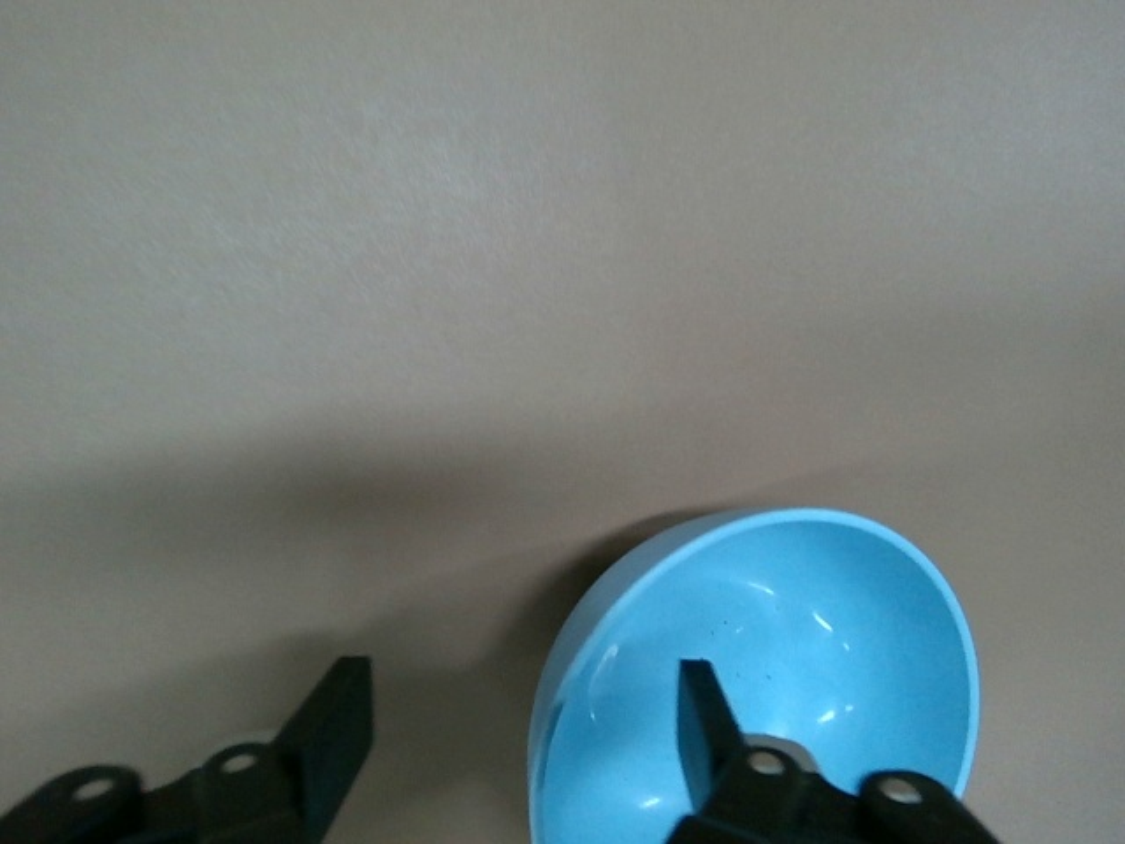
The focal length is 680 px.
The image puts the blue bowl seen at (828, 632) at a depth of 0.218 m.
